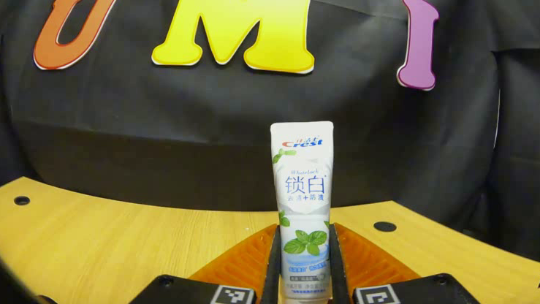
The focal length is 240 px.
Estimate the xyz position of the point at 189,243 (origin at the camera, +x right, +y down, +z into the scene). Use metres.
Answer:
(-0.147, 0.183, 0.370)

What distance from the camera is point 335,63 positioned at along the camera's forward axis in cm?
44.8

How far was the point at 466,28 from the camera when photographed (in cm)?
45.3

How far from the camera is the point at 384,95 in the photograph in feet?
1.575

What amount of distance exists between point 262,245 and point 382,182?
51.8 cm

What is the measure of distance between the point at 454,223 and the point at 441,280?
0.886 meters

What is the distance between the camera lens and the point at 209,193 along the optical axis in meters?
0.474

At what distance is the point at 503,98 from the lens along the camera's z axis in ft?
1.596

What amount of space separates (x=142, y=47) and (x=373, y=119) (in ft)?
1.802

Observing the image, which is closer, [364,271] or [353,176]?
[364,271]

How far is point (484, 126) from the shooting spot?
539 millimetres

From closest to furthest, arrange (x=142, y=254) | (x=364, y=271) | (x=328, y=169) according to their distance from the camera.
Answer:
(x=364, y=271) < (x=328, y=169) < (x=142, y=254)

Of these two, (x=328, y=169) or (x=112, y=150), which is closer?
(x=328, y=169)

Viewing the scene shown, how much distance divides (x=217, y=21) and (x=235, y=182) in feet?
1.256

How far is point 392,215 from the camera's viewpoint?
0.479 m

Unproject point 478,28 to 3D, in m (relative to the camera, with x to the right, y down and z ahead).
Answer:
(0.691, -0.476, 0.446)

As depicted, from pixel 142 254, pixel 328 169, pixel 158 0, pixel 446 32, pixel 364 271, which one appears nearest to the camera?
pixel 364 271

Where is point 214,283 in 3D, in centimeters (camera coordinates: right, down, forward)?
(-2.4, 5.7, 7.5)

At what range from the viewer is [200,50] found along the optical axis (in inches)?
16.50

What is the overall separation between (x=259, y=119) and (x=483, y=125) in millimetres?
734

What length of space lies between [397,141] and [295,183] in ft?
1.669

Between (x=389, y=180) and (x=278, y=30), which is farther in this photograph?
(x=389, y=180)

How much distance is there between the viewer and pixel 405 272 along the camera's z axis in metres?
0.075
